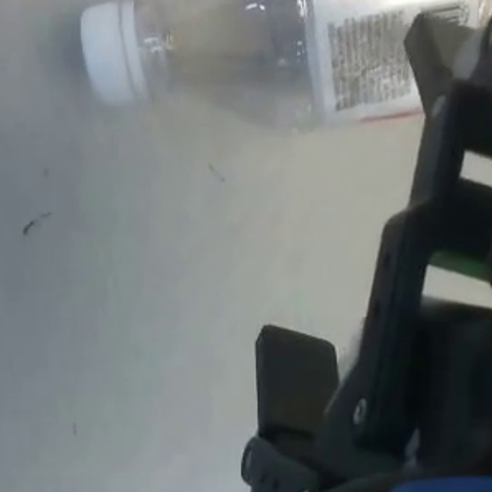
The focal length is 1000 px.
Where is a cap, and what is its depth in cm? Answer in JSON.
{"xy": [106, 23], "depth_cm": 32.3}
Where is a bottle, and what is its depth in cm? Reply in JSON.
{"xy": [286, 20], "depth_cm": 31.0}
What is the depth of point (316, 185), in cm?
41.3
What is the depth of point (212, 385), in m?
0.490
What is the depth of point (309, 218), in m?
0.424
